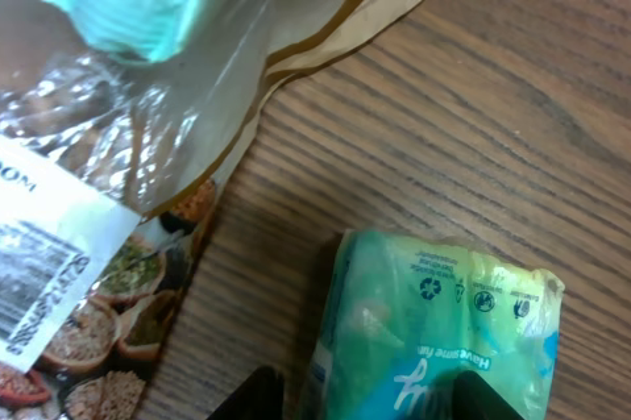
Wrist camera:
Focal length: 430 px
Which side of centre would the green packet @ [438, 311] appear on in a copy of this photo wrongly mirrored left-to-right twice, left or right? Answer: right
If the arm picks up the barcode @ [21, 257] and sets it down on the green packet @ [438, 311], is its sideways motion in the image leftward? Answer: no
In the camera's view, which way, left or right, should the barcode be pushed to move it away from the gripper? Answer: left
